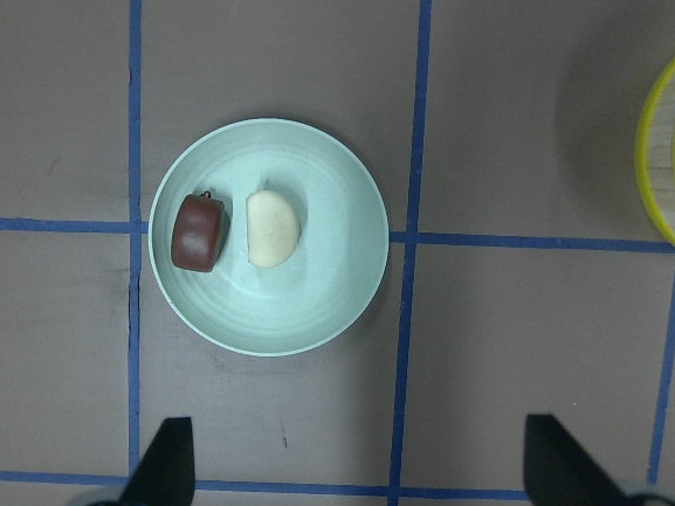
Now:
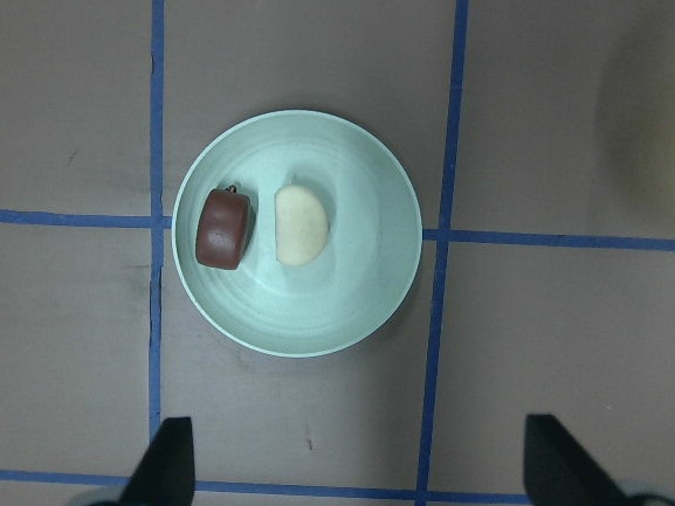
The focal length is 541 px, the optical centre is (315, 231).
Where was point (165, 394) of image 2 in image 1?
[144, 394]
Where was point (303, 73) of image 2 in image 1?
[274, 83]
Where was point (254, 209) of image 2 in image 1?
[228, 214]
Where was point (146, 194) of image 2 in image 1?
[125, 200]
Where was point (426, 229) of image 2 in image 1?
[394, 232]
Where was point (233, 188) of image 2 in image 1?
[207, 194]
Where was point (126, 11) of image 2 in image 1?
[105, 25]
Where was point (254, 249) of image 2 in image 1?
[229, 252]
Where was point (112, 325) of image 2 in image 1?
[93, 327]
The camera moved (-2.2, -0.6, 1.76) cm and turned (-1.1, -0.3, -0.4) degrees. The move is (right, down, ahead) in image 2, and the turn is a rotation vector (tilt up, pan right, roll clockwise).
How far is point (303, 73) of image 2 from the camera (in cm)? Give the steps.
Match in image 1: (274, 83)
Lens distortion: small
Without the rotation = (274, 83) rotated by (1.1, 0.3, 0.4) degrees = (278, 72)
Parallax in x = 278 - 303 = -25 px
Pixels from centre = 278 - 315 = -37 px
Depth = (focal length × move right - pixels from centre × move ahead) / parallax = (541 × (-2.2) - (-37) × 1.76) / (-25) = (-1190.2 - (-65.12)) / (-25) = -1125.08 / (-25) = 45.0 cm
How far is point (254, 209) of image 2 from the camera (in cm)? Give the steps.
Match in image 1: (228, 214)
Lens distortion: small
Without the rotation = (228, 214) rotated by (1.1, 0.3, 0.4) degrees = (231, 203)
Parallax in x = 231 - 254 = -23 px
Pixels from centre = 231 - 315 = -84 px
Depth = (focal length × move right - pixels from centre × move ahead) / parallax = (541 × (-2.2) - (-84) × 1.76) / (-23) = (-1190.2 - (-147.84)) / (-23) = -1042.36 / (-23) = 45.3 cm
